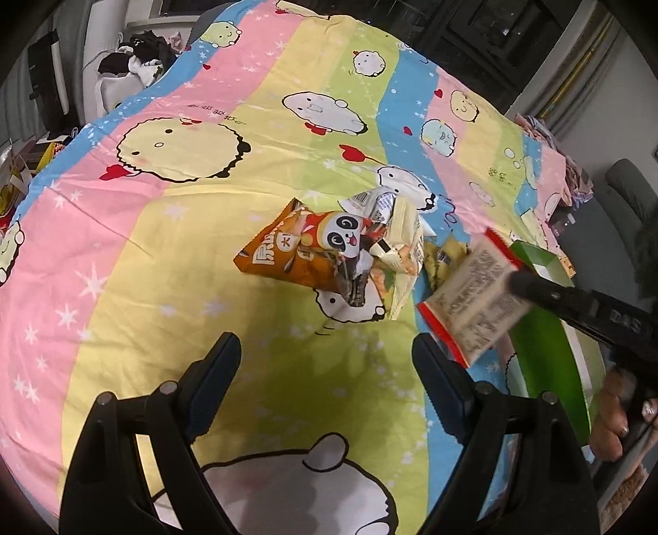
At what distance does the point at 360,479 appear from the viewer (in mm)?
109

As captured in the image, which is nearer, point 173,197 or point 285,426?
point 285,426

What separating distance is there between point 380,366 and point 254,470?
0.358 feet

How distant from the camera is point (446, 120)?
19.58 inches

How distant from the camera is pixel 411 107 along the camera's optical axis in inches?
18.68

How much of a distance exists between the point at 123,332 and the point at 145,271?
4.4 cm

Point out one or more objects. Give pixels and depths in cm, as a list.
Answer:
- red-bordered snack packet (473, 296): 16.8 cm
- striped cartoon bedspread (198, 231): 16.9 cm
- orange panda packet (296, 255): 16.0 cm

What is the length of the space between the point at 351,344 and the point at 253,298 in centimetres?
7.3

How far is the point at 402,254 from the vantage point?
173 millimetres

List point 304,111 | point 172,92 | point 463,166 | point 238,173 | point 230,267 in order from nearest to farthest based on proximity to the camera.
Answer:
1. point 230,267
2. point 238,173
3. point 172,92
4. point 304,111
5. point 463,166

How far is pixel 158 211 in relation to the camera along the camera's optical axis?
0.157 m

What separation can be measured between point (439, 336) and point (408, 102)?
52.8 cm

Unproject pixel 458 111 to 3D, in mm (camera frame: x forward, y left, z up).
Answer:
(494, -332, 407)

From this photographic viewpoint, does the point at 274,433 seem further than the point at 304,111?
No

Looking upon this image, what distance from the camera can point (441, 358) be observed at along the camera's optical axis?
0.292 feet

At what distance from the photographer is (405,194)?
0.319 metres

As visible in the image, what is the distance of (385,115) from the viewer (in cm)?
47.0

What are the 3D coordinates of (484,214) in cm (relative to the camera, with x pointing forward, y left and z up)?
(40.5, -29.4, 10.3)
